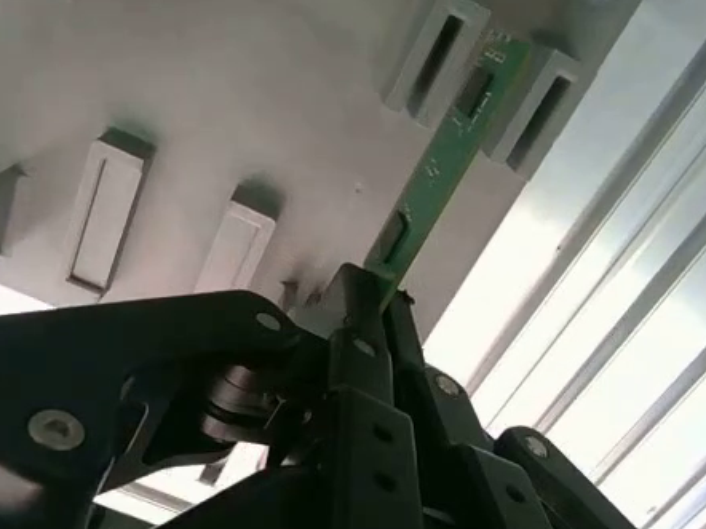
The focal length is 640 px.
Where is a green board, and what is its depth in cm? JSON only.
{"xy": [457, 141], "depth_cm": 15.9}
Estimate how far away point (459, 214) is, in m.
0.222
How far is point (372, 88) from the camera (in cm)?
20.2
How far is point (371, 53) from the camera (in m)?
0.196
